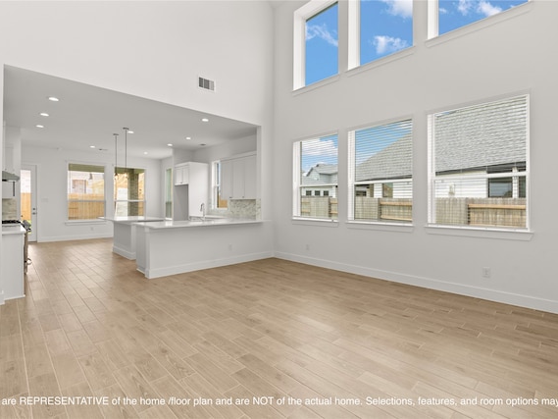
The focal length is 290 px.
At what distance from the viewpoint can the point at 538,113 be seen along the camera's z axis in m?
3.25

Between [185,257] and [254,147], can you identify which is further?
[254,147]

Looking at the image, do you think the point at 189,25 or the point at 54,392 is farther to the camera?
the point at 189,25

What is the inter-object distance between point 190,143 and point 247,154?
2015 millimetres

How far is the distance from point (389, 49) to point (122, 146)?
284 inches

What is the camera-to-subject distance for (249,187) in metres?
6.74

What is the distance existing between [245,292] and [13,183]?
6047mm

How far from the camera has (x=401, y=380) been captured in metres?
1.95

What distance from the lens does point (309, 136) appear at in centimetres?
562

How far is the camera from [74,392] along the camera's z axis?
5.82ft

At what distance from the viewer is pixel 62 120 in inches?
218

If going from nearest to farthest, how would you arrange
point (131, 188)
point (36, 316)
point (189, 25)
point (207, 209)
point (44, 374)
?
point (44, 374) < point (36, 316) < point (189, 25) < point (207, 209) < point (131, 188)

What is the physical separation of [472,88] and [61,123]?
717 centimetres

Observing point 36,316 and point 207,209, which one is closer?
point 36,316

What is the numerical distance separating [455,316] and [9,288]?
5.17m

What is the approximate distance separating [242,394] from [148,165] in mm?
10184

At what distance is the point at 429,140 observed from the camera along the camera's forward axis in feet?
13.4

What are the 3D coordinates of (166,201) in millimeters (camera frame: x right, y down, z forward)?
(-4158, -288, 10518)

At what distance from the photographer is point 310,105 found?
5.62 meters

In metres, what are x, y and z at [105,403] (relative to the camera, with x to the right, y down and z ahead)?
(-1.02, 1.14, 1.68)

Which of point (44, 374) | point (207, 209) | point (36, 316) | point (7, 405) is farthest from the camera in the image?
point (207, 209)

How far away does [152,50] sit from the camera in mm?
4370

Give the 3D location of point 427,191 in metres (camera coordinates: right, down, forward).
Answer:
(2.11, -0.25, 4.11)
